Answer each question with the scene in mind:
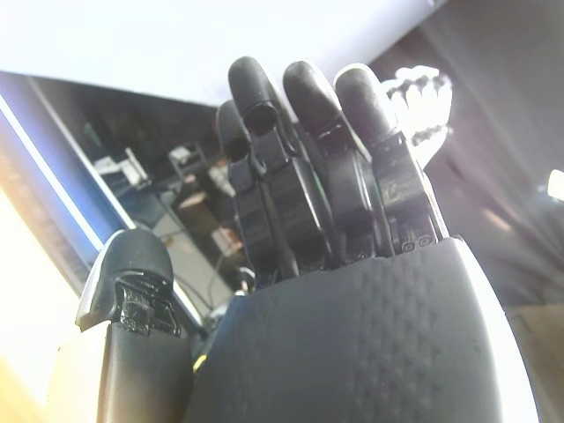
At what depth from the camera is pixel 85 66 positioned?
27.0 centimetres

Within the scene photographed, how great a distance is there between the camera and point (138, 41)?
0.289 meters

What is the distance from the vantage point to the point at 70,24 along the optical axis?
23.0cm

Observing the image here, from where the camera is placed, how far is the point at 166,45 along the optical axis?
1.035 ft

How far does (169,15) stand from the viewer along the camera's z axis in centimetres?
28.8

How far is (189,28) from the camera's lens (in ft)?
1.049

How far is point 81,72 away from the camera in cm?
27.2

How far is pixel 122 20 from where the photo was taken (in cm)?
25.8

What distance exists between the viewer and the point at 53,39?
0.753 feet

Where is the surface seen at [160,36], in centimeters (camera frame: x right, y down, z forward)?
(-14.8, -19.8, 30.2)
